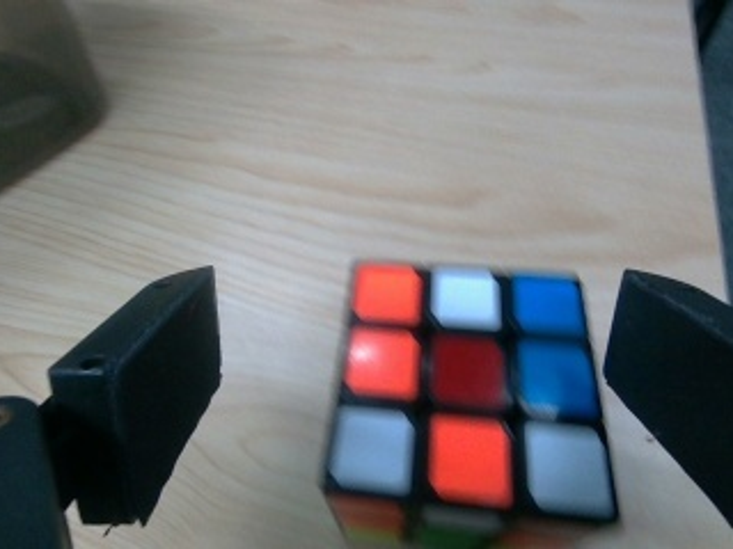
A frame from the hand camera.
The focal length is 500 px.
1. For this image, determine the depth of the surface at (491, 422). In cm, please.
10 cm
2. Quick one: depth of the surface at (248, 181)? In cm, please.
22 cm
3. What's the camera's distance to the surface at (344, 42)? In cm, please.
29 cm
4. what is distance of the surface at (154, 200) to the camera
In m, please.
0.22 m
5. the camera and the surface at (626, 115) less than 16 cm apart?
Nope
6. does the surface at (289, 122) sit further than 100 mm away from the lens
Yep
